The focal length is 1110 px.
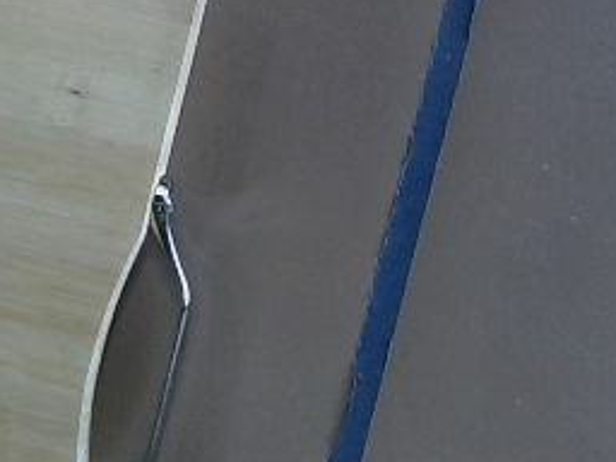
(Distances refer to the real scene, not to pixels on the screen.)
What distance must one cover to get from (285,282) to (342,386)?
0.123 feet

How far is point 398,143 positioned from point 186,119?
6.8 centimetres

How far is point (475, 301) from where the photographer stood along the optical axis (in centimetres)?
35.8

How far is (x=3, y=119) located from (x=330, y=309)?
0.388 feet

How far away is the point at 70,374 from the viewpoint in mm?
351

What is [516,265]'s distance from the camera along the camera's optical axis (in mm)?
356

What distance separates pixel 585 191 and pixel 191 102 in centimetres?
12.8

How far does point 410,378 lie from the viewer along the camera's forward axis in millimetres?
361

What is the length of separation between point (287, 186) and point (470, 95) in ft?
0.213

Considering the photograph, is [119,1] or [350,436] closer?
[119,1]

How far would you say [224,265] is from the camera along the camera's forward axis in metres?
0.357

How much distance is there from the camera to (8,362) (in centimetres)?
35.1

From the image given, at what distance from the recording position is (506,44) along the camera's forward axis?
1.143ft

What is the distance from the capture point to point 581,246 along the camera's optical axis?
0.355 metres

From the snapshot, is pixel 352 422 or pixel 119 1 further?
pixel 352 422

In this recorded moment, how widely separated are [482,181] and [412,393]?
7.1 cm

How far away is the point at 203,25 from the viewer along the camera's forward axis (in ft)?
1.146

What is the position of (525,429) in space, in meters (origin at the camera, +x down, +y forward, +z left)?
(0.062, 0.362, -0.069)

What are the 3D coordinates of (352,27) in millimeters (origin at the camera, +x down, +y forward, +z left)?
(-64, 349, -14)

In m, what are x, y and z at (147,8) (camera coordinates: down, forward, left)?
(-0.069, 0.338, 0.049)
